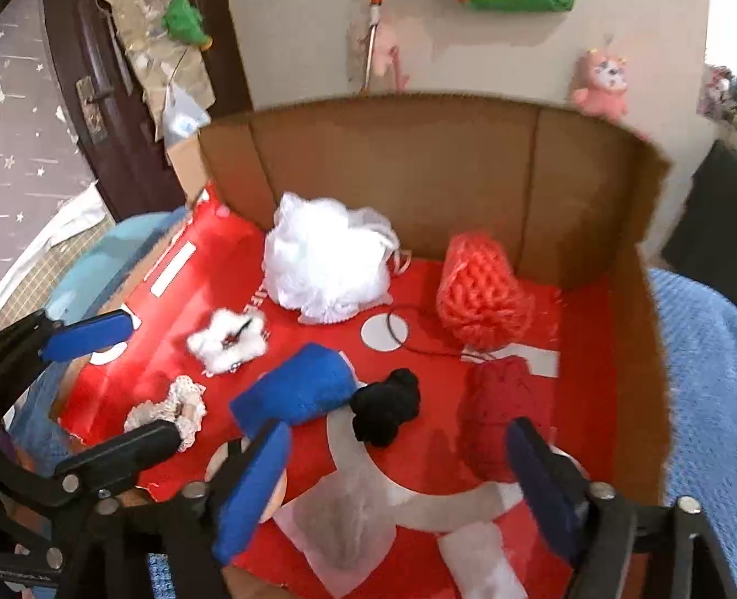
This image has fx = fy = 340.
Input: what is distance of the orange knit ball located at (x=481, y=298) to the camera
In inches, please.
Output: It's 7.3 inches away.
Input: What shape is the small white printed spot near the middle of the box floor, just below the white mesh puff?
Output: A round circle
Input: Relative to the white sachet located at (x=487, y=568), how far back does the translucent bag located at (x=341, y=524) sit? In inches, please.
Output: Depth difference is 1.2 inches.
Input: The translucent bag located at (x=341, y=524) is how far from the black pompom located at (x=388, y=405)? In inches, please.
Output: It's about 2.6 inches.
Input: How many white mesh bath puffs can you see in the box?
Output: There is one white mesh bath puff in the box.
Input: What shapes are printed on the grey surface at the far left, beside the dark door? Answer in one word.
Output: Stars
